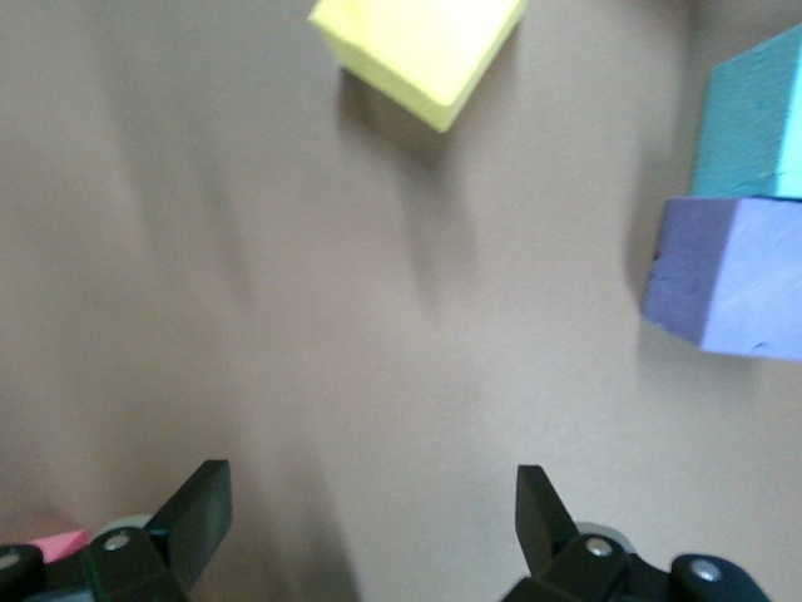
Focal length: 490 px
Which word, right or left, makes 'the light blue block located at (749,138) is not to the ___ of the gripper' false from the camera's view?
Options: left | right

right

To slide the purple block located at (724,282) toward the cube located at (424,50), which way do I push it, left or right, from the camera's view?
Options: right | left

left

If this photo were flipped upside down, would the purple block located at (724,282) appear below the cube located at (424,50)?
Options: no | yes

no

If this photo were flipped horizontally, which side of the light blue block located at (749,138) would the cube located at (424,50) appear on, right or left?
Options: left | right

right

